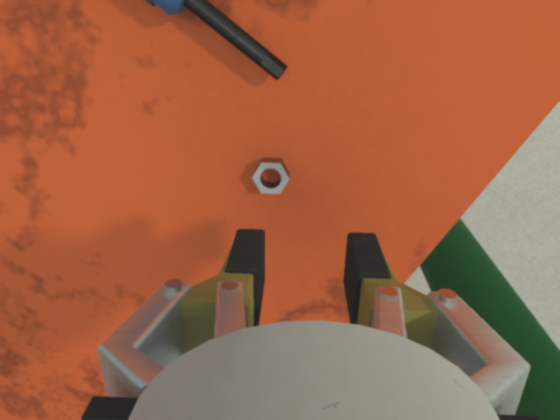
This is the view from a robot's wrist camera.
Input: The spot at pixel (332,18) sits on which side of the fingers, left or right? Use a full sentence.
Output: Relative to the end effector, the spot at pixel (332,18) falls on the right.
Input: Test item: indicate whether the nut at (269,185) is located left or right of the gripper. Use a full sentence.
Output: From the hand's current position, the nut at (269,185) is to the left.
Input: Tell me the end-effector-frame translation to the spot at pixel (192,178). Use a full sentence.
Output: The move that takes the tool tip to the spot at pixel (192,178), in its own frame, is 58 millimeters left, 2 millimeters up and 75 millimeters forward.
